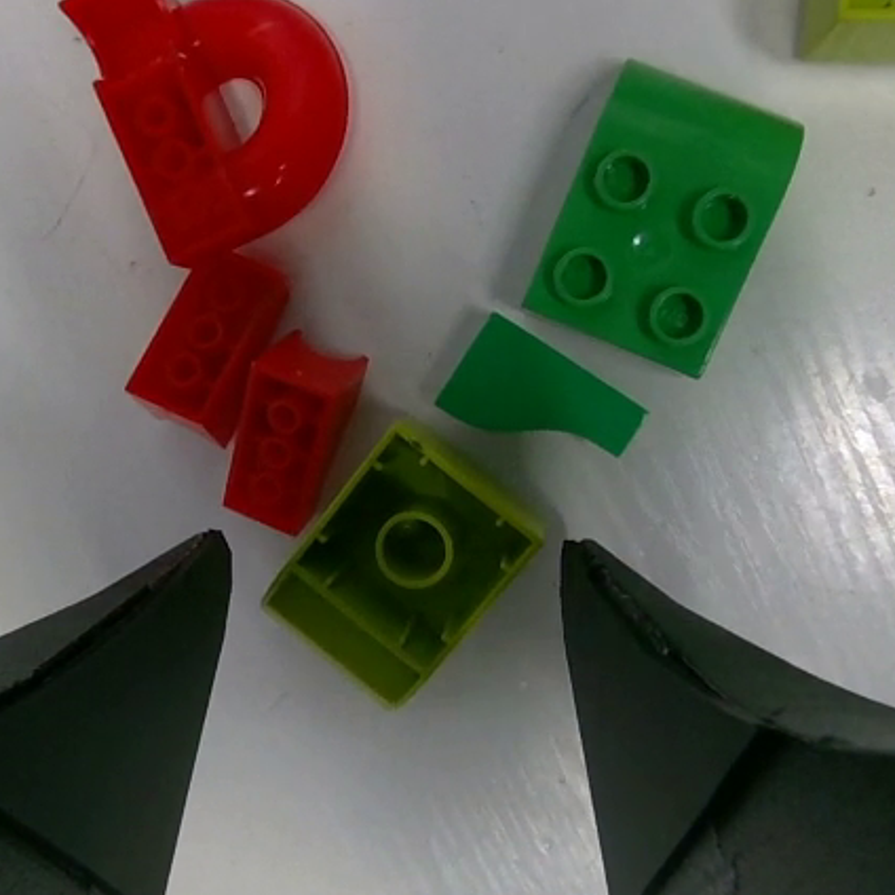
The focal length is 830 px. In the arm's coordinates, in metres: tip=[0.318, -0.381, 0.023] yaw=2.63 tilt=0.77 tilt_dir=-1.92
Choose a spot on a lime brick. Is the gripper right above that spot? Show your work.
Lime brick: pixel (412, 543)
Where the gripper would land: (392, 557)
Error right in the picture ≈ 0.005 m
Error up in the picture ≈ 0.004 m
Picture right, in the arm's axes = (cos(yaw), sin(yaw)) = (cos(2.63), sin(2.63)) = (-0.872, 0.490)
Picture up, in the arm's axes = (-sin(yaw), cos(yaw)) = (-0.490, -0.872)
Move = error right × picture right + error up × picture up = 0.005 × (-0.872, 0.490) + 0.004 × (-0.490, -0.872) = (-0.006, -0.001) m
Target = tip + move = (0.318, -0.381) + (-0.006, -0.001) = (0.312, -0.382) m
Distance to move = √((-0.006)² + (-0.001)²) = 0.006 m
Lined up (within 0.02 m)? 0.006 < 0.02, so yes
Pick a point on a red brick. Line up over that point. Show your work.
Red brick: pixel (296, 433)
Where the gripper would land: (392, 557)
Error right in the picture ≈ -0.016 m
Error up in the picture ≈ 0.023 m
Picture right, in the arm's axes = (cos(yaw), sin(yaw)) = (cos(2.63), sin(2.63)) = (-0.872, 0.490)
Picture up, in the arm's axes = (-sin(yaw), cos(yaw)) = (-0.490, -0.872)
Move = error right × picture right + error up × picture up = -0.016 × (-0.872, 0.490) + 0.023 × (-0.490, -0.872) = (0.003, -0.028) m
Target = tip + move = (0.318, -0.381) + (0.003, -0.028) = (0.321, -0.409) m
Distance to move = √(0.003² + (-0.028)²) = 0.028 m
Lined up before the move (within 0.02 m)? 0.028 ≥ 0.02, so no
